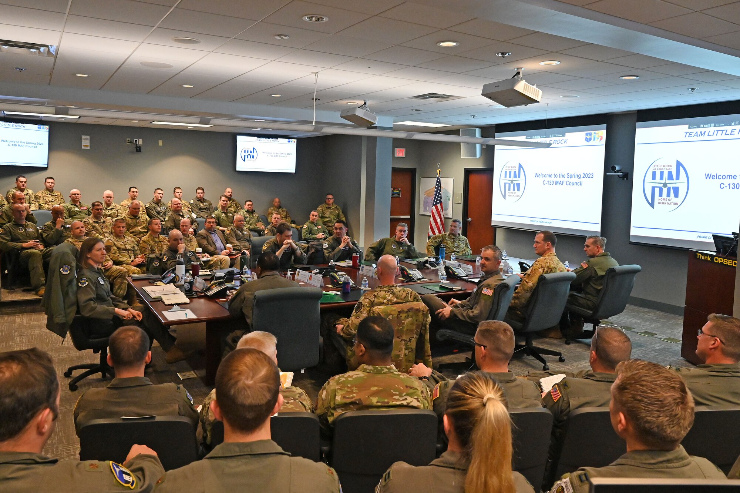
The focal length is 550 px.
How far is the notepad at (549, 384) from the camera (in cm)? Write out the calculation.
Opposite edges: (541, 394), (565, 374)
Real size across the line of sight ≈ 16.4 cm
Size in the image = √((565 - 541)² + (394 - 374)²) = 31 px
Distance = focal length · real size / size in the image = 550 · 16.4 / 31 = 291.0 cm
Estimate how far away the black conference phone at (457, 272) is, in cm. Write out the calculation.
Opposite edges: (445, 270), (467, 274)
Real size across the line of sight ≈ 26.3 cm
Size in the image = √((467 - 445)² + (274 - 270)²) = 22 px
Distance = focal length · real size / size in the image = 550 · 26.3 / 22 = 657.5 cm
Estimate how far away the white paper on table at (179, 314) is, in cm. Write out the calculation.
Opposite edges: (164, 316), (193, 313)
Real size across the line of sight ≈ 22.6 cm
Size in the image = √((193 - 164)² + (316 - 313)²) = 29 px
Distance = focal length · real size / size in the image = 550 · 22.6 / 29 = 428.6 cm
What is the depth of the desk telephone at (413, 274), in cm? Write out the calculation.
Opposite edges: (400, 272), (424, 278)
Real size across the line of sight ≈ 27.1 cm
Size in the image = √((424 - 400)² + (278 - 272)²) = 25 px
Distance = focal length · real size / size in the image = 550 · 27.1 / 25 = 596.2 cm
